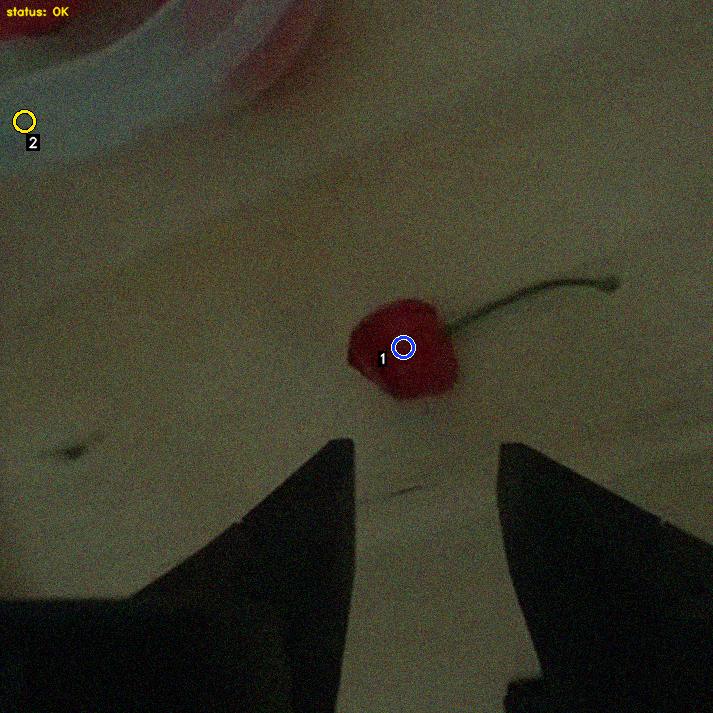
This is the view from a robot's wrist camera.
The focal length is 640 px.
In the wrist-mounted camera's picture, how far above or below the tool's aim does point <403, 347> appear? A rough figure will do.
0.01 metres up
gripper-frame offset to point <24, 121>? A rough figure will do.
0.08 metres to the left; 0.06 metres up; 0.05 metres forward
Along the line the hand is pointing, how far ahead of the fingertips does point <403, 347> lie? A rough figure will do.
0.04 metres
